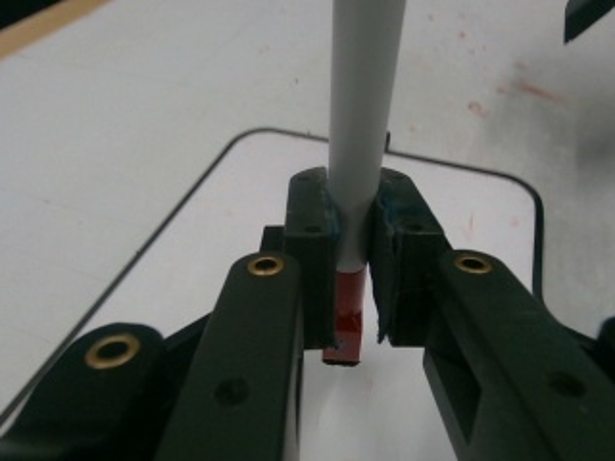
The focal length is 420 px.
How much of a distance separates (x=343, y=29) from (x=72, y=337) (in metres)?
0.15

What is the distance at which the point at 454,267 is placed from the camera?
0.248ft

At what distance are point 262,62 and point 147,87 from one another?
0.268 feet

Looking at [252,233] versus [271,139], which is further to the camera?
[271,139]

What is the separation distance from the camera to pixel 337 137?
0.292 ft

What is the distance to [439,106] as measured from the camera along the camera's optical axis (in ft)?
0.83

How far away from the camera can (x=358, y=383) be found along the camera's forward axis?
0.453ft

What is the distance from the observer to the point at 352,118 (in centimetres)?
8.4

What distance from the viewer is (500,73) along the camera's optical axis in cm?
27.6

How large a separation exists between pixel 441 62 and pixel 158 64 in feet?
0.67

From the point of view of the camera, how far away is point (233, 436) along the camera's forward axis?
0.148 ft

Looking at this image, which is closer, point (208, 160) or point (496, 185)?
point (496, 185)

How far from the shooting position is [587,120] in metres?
0.24

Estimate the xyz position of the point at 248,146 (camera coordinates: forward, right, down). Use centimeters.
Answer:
(22.9, -3.2, -4.6)

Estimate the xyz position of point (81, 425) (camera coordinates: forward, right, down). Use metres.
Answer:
(0.049, -0.026, 0.023)

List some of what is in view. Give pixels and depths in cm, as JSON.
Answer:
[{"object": "small white board", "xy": [235, 219], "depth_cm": 19.3}, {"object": "white barrel", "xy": [364, 116], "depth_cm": 8.4}]

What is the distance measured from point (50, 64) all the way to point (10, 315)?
0.23 m

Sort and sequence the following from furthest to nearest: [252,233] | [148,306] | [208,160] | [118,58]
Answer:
[118,58] > [208,160] > [252,233] > [148,306]
